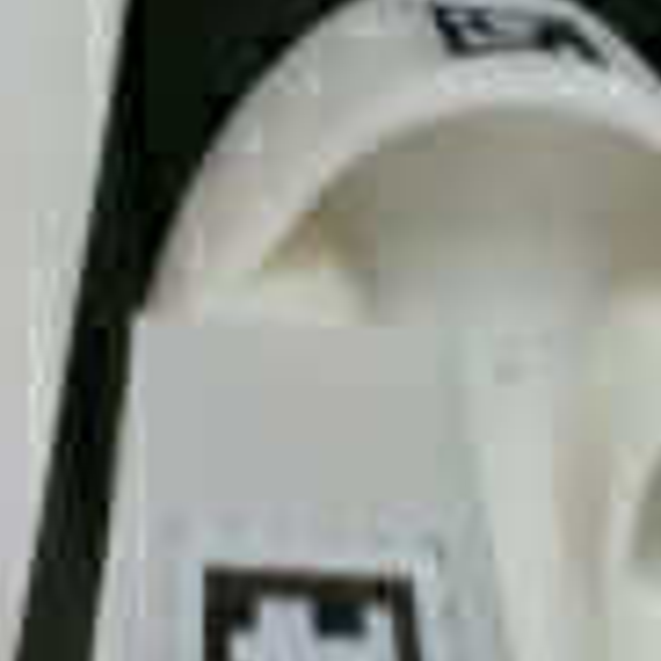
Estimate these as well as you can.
* **the spot at (606, 214)–the seat disc at (541, 243) distance:** 0.9 centimeters
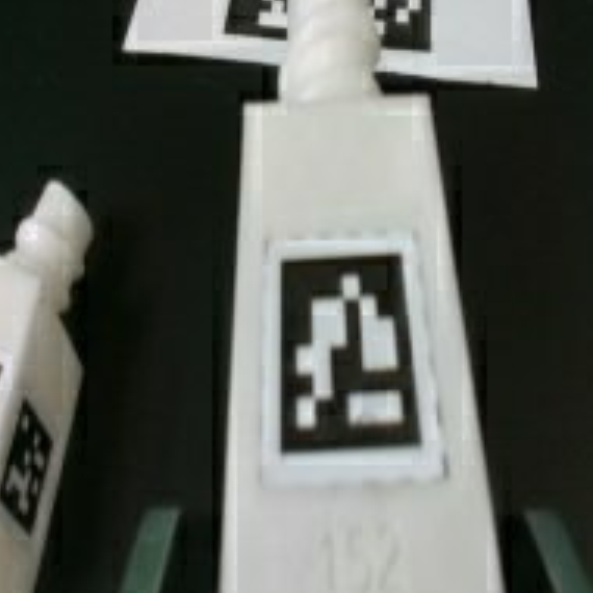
* **the marker board at (475, 17)–the spot at (120, 73) distance:** 18.2 centimeters
